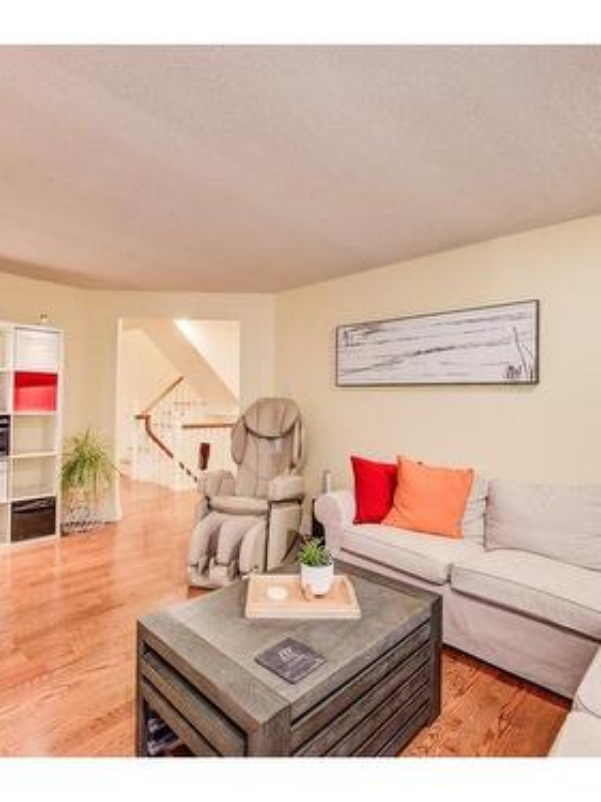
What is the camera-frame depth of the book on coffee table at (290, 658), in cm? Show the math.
Edge pixels: (255, 658), (325, 660)
True span parallel to the image plane ~ 20.4 cm
Span in the image = sqrt((325 - 255)**2 + (660 - 658)**2) = 70 px
Focal length ~ 440 px
Depth = focal length * true span / span in the image = 440 * 20.4 / 70 = 128.2 cm
